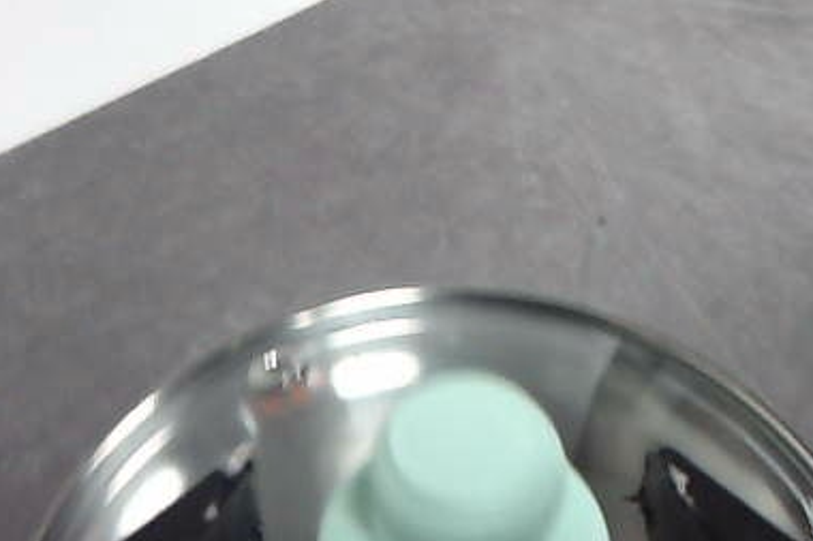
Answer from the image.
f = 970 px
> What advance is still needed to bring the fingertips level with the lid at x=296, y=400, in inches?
3.9 in
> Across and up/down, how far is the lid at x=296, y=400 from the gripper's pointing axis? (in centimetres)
3.8 cm left, 4.3 cm down
